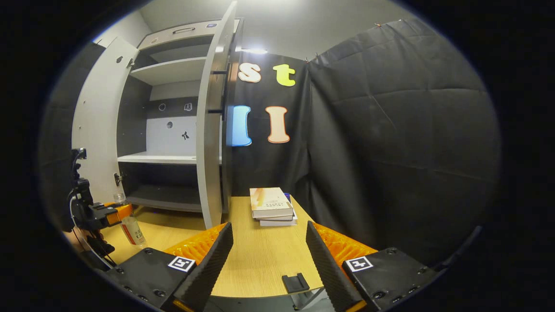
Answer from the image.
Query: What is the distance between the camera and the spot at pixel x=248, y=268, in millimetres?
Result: 375 millimetres
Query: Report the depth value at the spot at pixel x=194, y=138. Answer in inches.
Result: 29.0 inches
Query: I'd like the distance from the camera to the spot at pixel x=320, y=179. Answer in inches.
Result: 41.6 inches
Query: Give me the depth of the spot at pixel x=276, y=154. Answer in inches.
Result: 43.4 inches
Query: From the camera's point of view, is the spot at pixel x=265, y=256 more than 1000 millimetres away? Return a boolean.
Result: false
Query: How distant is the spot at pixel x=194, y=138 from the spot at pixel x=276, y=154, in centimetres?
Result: 58.1 centimetres
